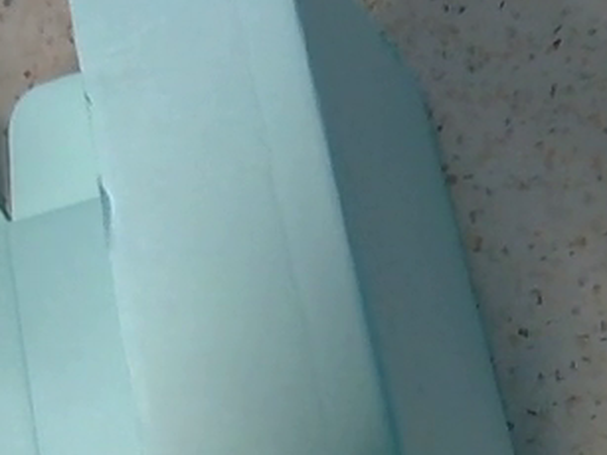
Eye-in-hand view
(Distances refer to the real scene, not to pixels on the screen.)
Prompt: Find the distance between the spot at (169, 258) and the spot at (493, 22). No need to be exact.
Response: approximately 14 cm

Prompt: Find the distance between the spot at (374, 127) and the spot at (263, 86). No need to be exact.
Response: approximately 4 cm

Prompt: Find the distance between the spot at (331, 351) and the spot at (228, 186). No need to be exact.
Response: approximately 3 cm

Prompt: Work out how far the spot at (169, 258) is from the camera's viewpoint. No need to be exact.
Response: approximately 13 cm

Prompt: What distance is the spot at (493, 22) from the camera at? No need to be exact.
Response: approximately 23 cm

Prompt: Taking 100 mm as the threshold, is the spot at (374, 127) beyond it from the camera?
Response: yes

